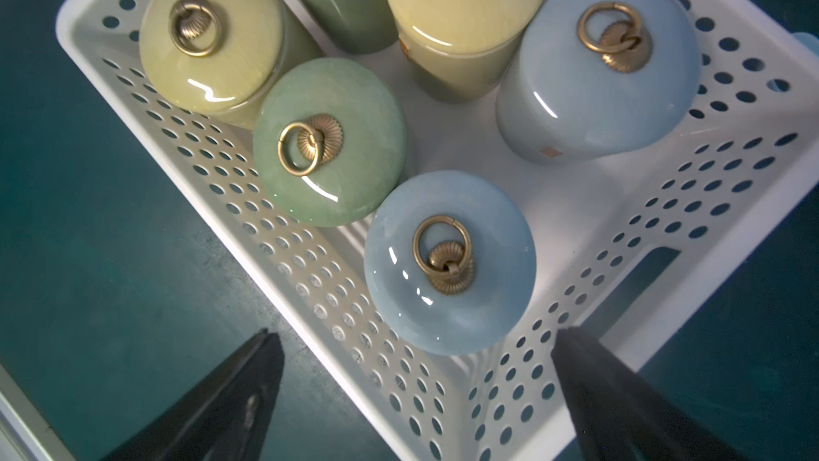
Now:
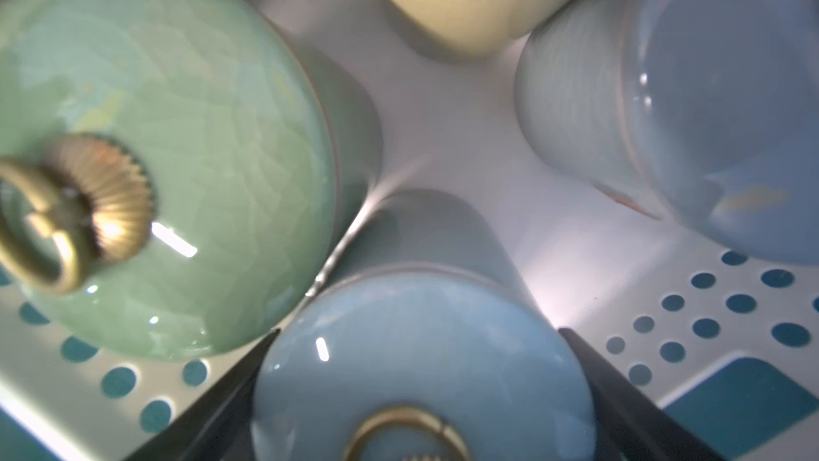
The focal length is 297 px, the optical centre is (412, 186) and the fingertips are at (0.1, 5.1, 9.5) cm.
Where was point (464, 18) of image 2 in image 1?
[461, 73]
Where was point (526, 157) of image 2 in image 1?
[510, 156]
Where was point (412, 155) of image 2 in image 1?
[439, 158]
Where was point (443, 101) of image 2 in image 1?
[455, 125]
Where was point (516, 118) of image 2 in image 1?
[498, 130]
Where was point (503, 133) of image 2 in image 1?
[493, 142]
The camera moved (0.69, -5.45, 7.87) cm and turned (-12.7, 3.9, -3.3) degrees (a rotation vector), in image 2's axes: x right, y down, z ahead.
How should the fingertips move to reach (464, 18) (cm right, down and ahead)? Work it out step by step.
In image 1: (461, 73)
Lens distortion: small, but non-square pixels can throw off triangulation
Estimated depth: about 7.6 cm
Right of the camera: about 1.3 cm
Down from the camera: about -4.0 cm
Offset = (right, down, depth) - fingertips = (1.3, -4.0, 7.6) - (0.1, 5.1, 9.5) = (1.2, -9.1, -1.9) cm
Between the fingers? no
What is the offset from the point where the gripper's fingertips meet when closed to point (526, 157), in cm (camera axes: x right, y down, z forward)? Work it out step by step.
In image 1: (510, 156)
Lens distortion: small
Without the rotation = (510, 156) rotated by (12.7, -3.9, 3.3) degrees = (495, 94)
Disparity in y = 94 - 157 = -63 px
Pixels from centre = 94 - 186 = -92 px
Depth = (focal length * move down - pixels from centre * move ahead) / disparity = (297 * (-5.45) - (-92) * 7.87) / (-63) = (-1618.65 - (-724.04)) / (-63) = -894.61 / (-63) = 14.2 cm
Right of the camera = (x - centre x) * depth / focal length = (526 - 412) * 14.2 / 297 = 5.5 cm
Down from the camera = (y - centre y) * depth / focal length = (157 - 186) * 14.2 / 297 = -1.4 cm
Offset = (right, down, depth) - fingertips = (5.5, -1.4, 14.2) - (0.1, 5.1, 9.5) = (5.4, -6.5, 4.7) cm
Between the fingers? no
